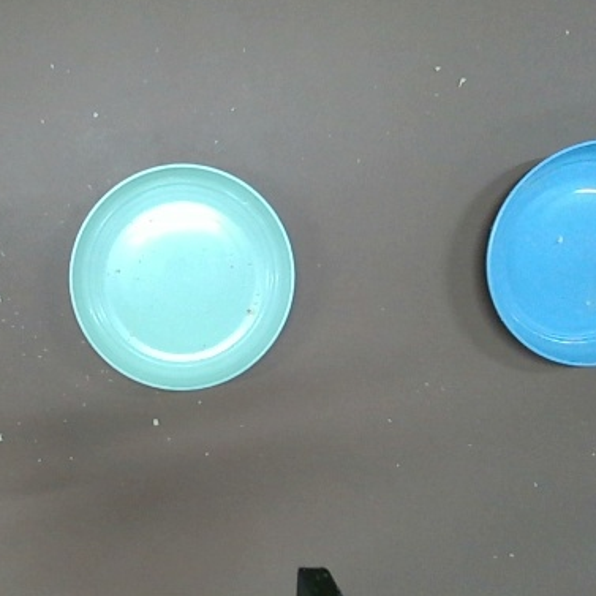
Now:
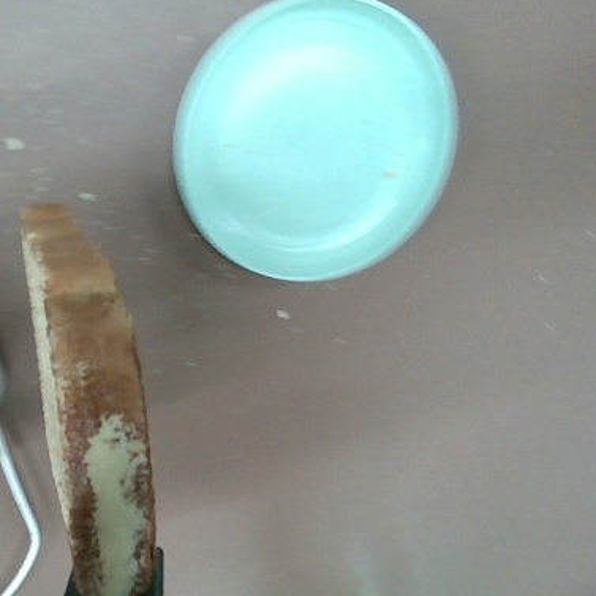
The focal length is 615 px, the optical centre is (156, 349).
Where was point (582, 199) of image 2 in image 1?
[416, 353]
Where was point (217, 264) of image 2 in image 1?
[101, 369]
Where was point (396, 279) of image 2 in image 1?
[257, 402]
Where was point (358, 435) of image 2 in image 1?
[223, 551]
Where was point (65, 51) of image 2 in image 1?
out of view
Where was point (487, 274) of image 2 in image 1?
[338, 409]
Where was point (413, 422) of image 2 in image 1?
[276, 545]
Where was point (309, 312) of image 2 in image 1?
[179, 423]
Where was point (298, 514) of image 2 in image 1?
out of view
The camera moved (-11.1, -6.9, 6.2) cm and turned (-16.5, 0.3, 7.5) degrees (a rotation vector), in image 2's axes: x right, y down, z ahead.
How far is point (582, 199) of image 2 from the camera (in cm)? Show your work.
Same point in image 1: (416, 353)
Lens distortion: small
With the camera's turn undone = (416, 353) rotated by (16.5, -0.3, -7.5) degrees = (411, 136)
Disparity in x = 411 - 582 = -171 px
Pixels from centre = 411 - 156 = 255 px
Depth = (focal length × move right - pixels from centre × move ahead) / disparity = (615 × (-11.1) - 255 × 6.2) / (-171) = (-6826.5 - 1581) / (-171) = -8407.5 / (-171) = 49.2 cm
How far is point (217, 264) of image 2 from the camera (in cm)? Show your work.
Same point in image 1: (101, 369)
Lens distortion: small
With the camera's turn undone = (101, 369) rotated by (16.5, -0.3, -7.5) degrees = (87, 196)
Disparity in x = 87 - 217 = -130 px
Pixels from centre = 87 - 156 = -69 px
Depth = (focal length × move right - pixels from centre × move ahead) / disparity = (615 × (-11.1) - (-69) × 6.2) / (-130) = (-6826.5 - (-427.8)) / (-130) = -6398.7 / (-130) = 49.2 cm
